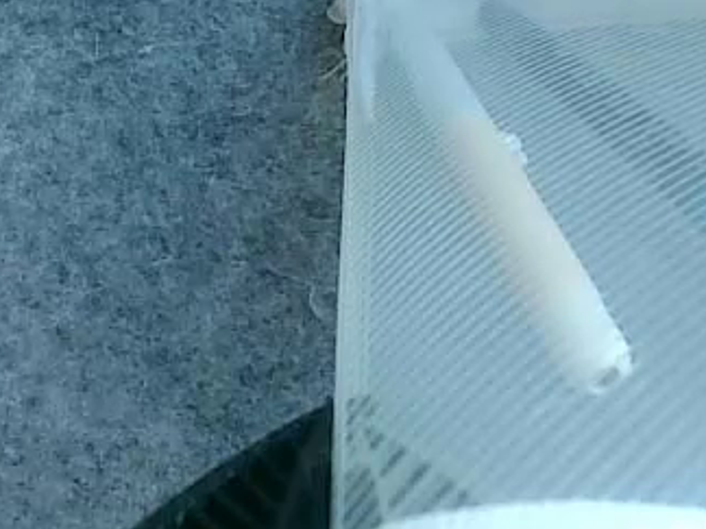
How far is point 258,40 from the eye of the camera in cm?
25.3

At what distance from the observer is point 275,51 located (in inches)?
9.94

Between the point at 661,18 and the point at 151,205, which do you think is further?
the point at 151,205

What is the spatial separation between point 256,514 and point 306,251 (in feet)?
0.469

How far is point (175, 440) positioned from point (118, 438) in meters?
0.015

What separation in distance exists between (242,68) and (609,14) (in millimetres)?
91

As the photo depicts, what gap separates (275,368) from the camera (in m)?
0.257

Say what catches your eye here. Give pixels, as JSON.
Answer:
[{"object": "white pen", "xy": [528, 240]}]

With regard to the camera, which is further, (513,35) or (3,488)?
(3,488)

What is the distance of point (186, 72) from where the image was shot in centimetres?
25.4

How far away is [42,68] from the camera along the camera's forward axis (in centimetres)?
25.6

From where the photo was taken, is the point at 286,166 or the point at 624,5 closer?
the point at 624,5

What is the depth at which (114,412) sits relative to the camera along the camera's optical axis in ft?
0.853

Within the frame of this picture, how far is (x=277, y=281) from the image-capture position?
256mm

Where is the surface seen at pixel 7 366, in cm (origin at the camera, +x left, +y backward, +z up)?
(9.1, -26.1, -2.7)

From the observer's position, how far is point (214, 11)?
0.830 feet

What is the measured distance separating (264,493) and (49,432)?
158 mm

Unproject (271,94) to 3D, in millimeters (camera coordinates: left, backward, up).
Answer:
(21, -253, 43)
